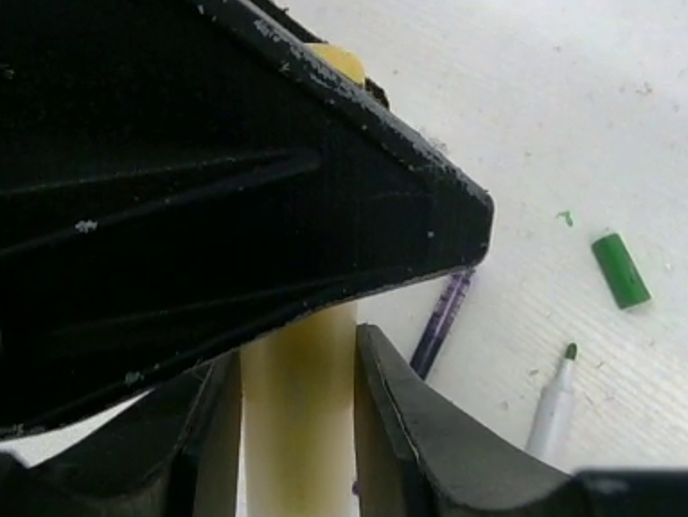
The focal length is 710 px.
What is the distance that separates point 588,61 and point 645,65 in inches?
0.97

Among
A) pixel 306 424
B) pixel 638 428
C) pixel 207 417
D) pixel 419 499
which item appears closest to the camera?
pixel 419 499

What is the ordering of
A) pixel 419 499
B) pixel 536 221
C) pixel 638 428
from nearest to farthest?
pixel 419 499
pixel 638 428
pixel 536 221

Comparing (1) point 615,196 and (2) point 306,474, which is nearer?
(2) point 306,474

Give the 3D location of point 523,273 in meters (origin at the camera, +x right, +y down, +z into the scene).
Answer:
(0.078, 0.006, 0.315)

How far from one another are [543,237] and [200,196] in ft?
0.829

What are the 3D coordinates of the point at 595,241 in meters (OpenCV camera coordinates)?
(0.108, -0.008, 0.311)

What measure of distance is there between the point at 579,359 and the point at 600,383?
12 mm

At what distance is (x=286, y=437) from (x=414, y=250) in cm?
5.8

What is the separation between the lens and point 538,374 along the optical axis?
306 mm

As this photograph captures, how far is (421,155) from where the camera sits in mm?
96

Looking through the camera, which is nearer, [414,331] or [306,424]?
[306,424]

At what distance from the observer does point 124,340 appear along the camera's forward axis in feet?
0.299

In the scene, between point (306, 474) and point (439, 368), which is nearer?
point (306, 474)

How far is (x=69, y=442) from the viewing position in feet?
1.120

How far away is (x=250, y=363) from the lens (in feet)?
0.442

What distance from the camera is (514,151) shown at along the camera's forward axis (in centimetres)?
32.6

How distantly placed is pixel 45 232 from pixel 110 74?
0.064 ft

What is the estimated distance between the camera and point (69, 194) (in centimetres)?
7.9

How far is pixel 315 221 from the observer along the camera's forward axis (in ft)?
0.310

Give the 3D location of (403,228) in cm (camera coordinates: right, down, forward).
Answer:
(0.8, -0.4, 10.0)

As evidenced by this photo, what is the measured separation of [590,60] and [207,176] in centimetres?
28.6

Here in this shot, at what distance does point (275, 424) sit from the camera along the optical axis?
140 millimetres
